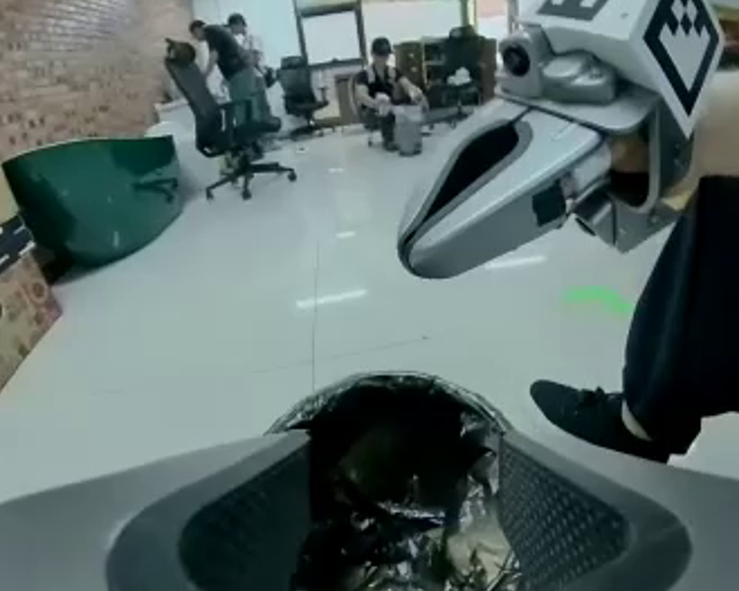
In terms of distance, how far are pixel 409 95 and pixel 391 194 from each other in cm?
143.1

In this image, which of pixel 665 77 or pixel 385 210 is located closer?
pixel 665 77

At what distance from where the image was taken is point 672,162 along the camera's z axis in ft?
0.387

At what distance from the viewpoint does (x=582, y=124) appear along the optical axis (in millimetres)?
121

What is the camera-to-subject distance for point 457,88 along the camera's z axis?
10.669 ft

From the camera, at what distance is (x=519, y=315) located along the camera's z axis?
0.854 meters

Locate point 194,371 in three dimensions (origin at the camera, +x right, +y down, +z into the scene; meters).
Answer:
(-0.470, 0.207, 0.863)

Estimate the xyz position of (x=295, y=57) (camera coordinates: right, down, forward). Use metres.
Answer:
(-1.073, -3.242, 4.024)

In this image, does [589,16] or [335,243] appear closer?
[589,16]

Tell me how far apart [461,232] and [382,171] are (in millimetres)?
2244

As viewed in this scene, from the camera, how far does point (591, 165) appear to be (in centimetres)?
12.5

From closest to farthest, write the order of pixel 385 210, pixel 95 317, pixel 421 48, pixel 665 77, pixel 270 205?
pixel 665 77, pixel 95 317, pixel 385 210, pixel 270 205, pixel 421 48

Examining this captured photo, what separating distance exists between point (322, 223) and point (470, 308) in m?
0.928

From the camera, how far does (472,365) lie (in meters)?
0.743

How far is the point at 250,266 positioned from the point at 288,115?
3.815 metres

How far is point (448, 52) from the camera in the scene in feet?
10.961

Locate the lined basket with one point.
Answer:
(400, 524)

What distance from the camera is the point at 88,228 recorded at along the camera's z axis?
1.465 metres
